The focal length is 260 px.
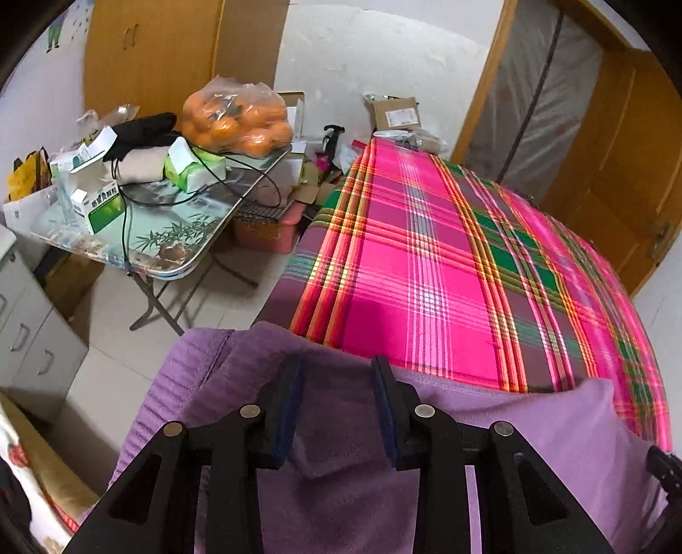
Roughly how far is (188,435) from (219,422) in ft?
0.041

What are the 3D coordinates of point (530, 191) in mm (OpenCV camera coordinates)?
(1297, -695, 1342)

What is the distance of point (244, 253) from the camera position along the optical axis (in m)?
1.151

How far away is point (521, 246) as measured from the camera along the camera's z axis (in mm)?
284

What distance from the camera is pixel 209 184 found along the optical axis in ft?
1.475

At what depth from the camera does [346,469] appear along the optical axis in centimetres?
9.7

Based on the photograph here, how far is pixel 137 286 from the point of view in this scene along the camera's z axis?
2.972ft

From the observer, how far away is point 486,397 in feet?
0.401

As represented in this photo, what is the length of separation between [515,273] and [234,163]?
61.0cm

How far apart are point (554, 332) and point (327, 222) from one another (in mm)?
245

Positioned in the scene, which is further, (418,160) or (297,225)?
(297,225)

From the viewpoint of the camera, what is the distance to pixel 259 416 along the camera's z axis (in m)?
0.075

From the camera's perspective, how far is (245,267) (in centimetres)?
110.3

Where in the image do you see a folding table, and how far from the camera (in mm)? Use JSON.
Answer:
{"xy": [169, 239], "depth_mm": 344}

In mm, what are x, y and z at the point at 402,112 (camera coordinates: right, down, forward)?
(270, -776, 909)

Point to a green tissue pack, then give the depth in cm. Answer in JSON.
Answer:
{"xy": [193, 167], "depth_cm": 40.8}

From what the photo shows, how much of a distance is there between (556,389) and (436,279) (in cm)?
14.4

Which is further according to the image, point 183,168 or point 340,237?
point 183,168

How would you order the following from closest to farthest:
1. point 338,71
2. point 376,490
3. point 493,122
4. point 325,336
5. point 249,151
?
point 376,490
point 325,336
point 249,151
point 338,71
point 493,122
